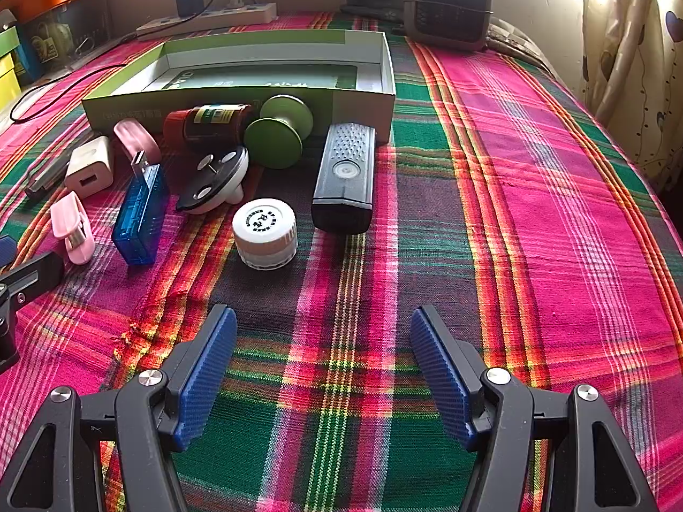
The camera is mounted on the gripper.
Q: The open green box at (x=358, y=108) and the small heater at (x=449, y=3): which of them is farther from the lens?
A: small heater
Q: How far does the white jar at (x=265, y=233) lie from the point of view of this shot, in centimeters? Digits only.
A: 13.0
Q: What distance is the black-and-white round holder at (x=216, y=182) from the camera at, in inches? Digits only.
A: 5.9
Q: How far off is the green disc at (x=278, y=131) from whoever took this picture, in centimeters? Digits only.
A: 16.8
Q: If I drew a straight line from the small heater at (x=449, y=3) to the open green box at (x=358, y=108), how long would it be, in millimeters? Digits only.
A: 288
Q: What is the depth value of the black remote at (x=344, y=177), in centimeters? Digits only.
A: 14.8
